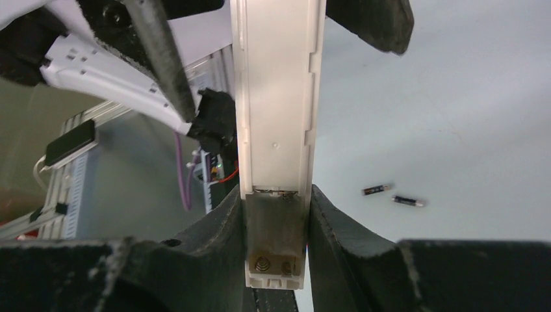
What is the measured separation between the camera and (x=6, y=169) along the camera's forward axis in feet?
4.605

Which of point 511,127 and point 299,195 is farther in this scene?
point 511,127

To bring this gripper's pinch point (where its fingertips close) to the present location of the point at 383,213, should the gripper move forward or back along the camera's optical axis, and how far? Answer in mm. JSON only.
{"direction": "forward", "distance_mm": 263}

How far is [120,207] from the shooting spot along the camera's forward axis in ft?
1.984

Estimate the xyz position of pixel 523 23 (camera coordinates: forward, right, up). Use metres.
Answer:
(0.460, 0.408, 0.222)

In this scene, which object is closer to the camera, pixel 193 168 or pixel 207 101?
pixel 207 101

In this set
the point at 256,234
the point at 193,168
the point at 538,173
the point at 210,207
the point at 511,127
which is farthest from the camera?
the point at 193,168

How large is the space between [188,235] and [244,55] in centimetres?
5.7

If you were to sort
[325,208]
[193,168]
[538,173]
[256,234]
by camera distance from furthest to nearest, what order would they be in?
[193,168] → [538,173] → [325,208] → [256,234]

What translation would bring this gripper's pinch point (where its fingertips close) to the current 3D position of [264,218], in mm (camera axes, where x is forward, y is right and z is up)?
(-55, -4, -4)

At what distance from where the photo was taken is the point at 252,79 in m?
0.092

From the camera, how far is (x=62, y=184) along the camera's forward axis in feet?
2.317

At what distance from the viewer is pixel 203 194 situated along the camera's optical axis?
54.0 centimetres

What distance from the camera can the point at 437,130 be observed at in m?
0.436

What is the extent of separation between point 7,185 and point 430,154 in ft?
6.067

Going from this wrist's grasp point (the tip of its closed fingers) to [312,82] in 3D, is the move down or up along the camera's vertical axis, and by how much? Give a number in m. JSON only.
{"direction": "up", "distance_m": 0.042}

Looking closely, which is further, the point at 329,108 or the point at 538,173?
the point at 329,108

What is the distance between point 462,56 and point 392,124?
6.77 inches

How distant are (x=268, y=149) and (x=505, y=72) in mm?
511

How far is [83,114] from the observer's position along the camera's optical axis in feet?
2.625

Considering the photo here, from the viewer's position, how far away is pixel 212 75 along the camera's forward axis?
682 mm

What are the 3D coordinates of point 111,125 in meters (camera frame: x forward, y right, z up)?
(0.742, -0.445, 0.084)

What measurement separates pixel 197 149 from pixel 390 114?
38.7 centimetres

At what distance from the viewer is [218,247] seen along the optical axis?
0.112 ft

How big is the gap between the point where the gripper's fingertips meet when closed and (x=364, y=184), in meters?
0.323

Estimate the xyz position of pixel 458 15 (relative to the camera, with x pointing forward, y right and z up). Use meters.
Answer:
(0.510, 0.334, 0.262)

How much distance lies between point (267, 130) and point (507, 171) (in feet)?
1.395
